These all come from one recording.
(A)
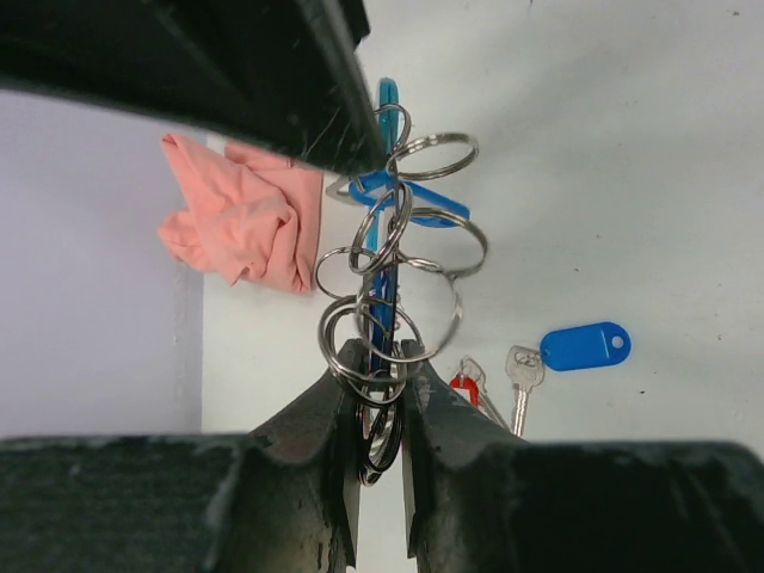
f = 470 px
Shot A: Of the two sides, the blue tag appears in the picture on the right.
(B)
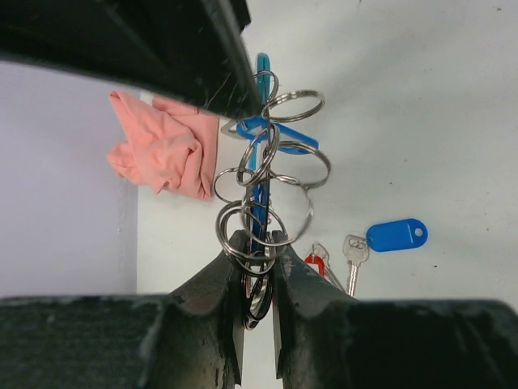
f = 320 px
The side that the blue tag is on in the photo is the right.
